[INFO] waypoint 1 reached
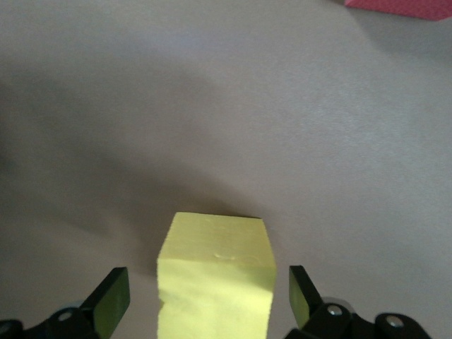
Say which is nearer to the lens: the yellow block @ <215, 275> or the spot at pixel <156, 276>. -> the yellow block @ <215, 275>
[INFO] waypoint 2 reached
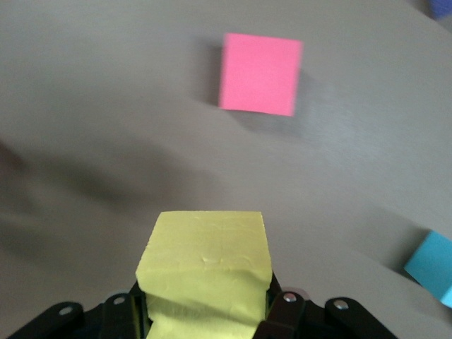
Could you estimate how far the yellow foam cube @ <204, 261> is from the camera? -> ~12 centimetres
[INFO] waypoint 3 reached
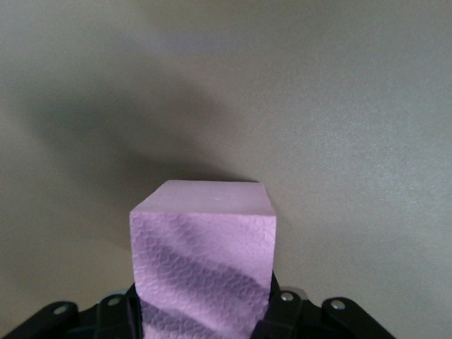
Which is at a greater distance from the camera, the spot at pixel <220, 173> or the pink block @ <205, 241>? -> the spot at pixel <220, 173>
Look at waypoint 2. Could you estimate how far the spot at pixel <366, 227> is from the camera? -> ~32 centimetres
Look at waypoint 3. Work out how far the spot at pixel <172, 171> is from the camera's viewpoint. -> ~18 centimetres
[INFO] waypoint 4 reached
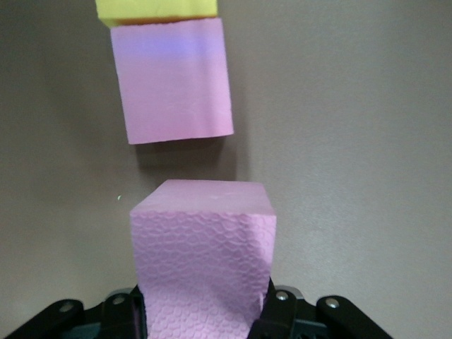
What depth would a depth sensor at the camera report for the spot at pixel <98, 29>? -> ~20 centimetres
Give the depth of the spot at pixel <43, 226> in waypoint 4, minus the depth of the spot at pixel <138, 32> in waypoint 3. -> 6 centimetres
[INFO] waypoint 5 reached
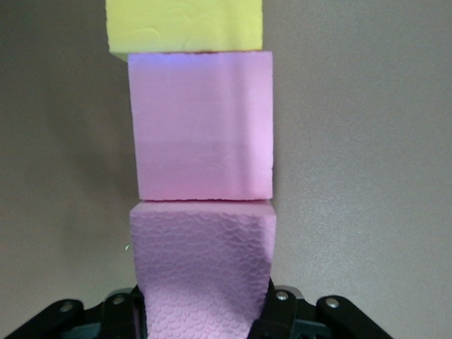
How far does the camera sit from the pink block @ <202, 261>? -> ~12 centimetres
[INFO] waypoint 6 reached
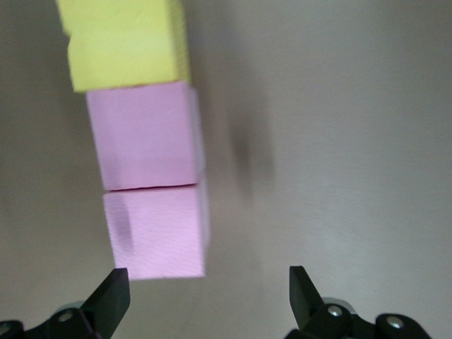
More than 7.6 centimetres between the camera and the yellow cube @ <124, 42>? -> yes
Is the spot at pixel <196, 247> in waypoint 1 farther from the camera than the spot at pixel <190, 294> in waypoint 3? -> yes
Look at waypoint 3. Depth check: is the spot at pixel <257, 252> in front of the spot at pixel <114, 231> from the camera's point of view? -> yes
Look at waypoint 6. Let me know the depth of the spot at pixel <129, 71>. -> ~16 centimetres
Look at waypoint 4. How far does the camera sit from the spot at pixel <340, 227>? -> ~22 centimetres
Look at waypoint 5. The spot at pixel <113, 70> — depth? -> ~17 centimetres
